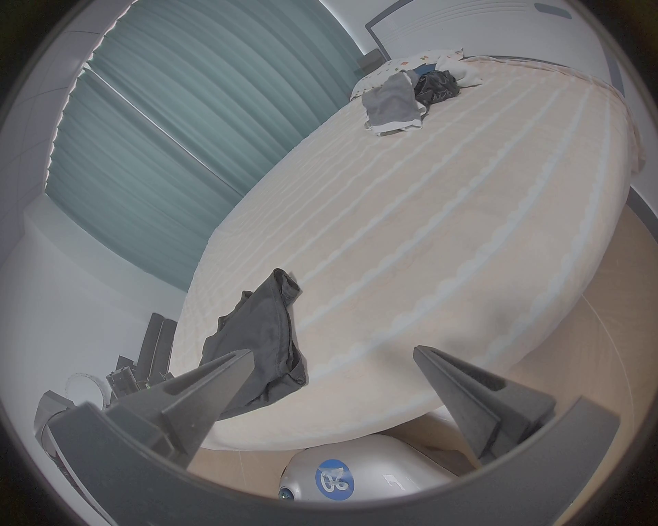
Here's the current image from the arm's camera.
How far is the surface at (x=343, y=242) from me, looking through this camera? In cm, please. The camera is 28.9 centimeters from the surface at (x=343, y=242).
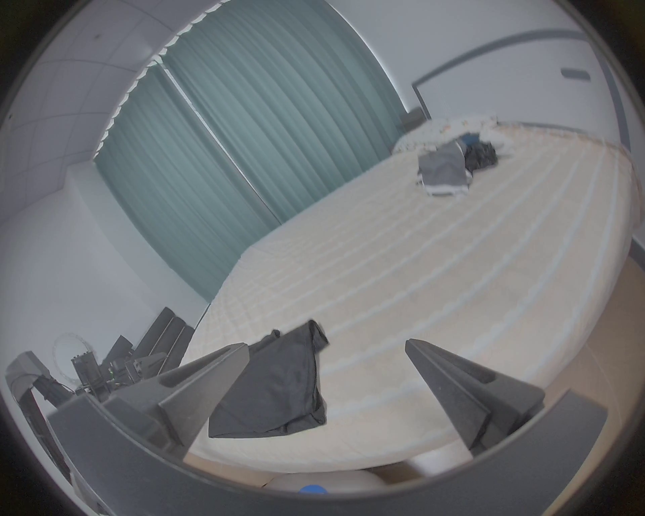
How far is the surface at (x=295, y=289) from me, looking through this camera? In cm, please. The camera is 53.8 centimeters from the surface at (x=295, y=289).
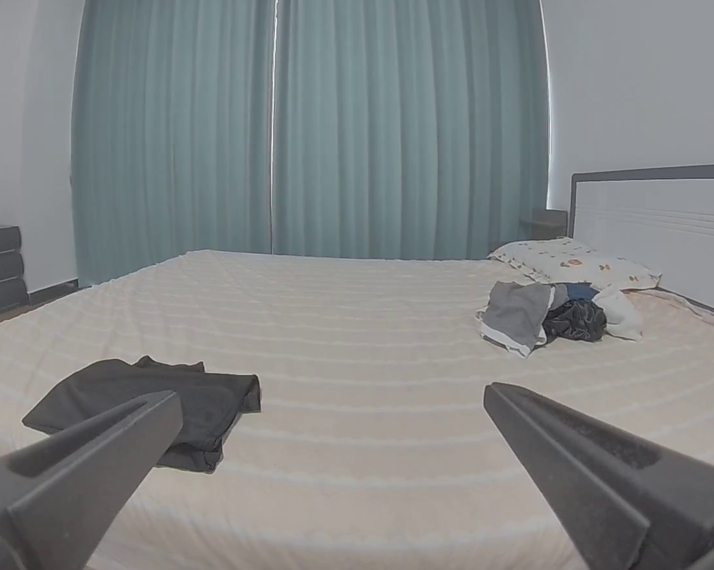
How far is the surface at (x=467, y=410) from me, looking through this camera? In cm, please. The camera is 52.3 centimeters from the surface at (x=467, y=410).
